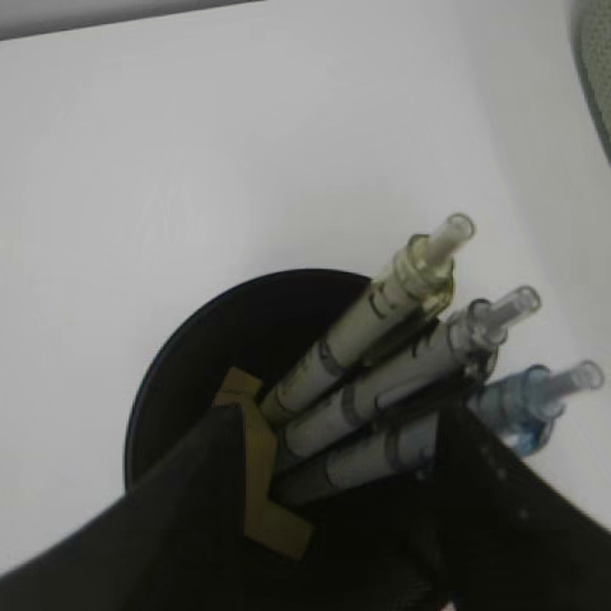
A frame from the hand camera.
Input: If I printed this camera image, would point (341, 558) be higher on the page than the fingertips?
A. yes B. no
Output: B.
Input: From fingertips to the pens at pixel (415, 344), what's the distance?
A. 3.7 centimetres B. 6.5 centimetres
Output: A.
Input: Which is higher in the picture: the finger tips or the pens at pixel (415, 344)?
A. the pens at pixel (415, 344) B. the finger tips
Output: A.
